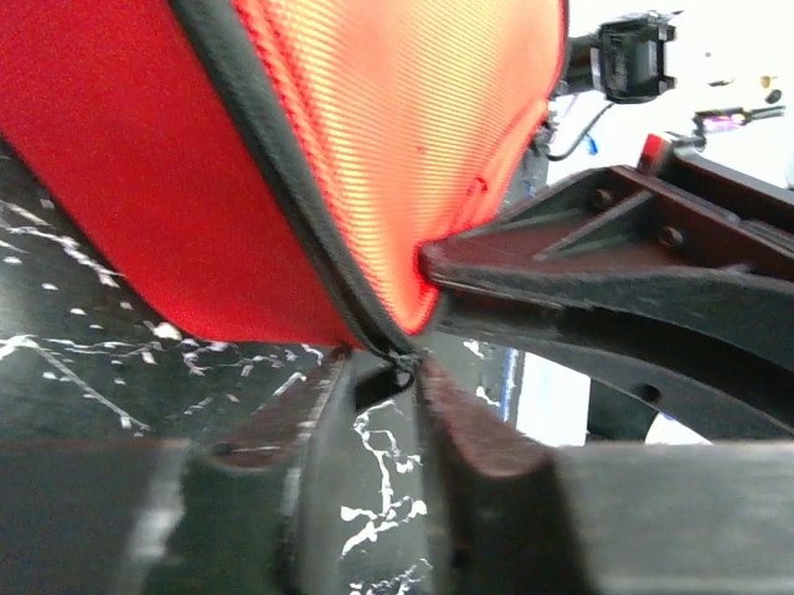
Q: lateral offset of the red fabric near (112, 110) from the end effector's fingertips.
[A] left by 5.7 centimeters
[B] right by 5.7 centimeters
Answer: [A]
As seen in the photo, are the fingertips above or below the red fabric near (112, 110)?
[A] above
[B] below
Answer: [B]
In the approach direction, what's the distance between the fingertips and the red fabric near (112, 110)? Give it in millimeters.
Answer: 15 millimeters.
